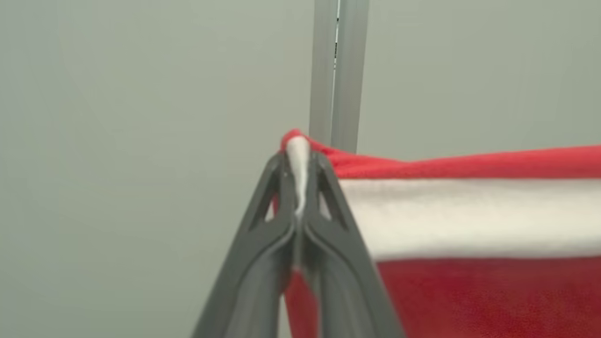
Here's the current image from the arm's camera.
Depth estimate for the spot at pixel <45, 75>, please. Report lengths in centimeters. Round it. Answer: 46 cm
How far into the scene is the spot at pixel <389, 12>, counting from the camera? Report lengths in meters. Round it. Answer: 0.55 m
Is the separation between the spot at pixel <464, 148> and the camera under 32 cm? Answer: No
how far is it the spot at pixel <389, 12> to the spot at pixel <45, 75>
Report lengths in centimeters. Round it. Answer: 43 cm
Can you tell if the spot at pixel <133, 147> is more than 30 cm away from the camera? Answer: Yes
